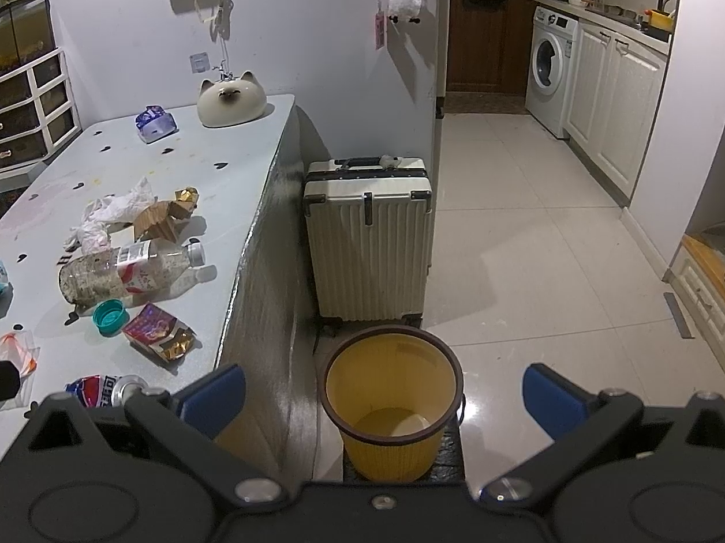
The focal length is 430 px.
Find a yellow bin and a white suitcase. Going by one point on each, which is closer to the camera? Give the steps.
Yellow bin: at (392, 408), depth: about 92.3 cm
White suitcase: at (369, 238), depth: about 118.2 cm
Compare the depths: 92.3 < 118.2
Answer: yellow bin
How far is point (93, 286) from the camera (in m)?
0.485
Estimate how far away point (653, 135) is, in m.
1.589
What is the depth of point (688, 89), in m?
1.288
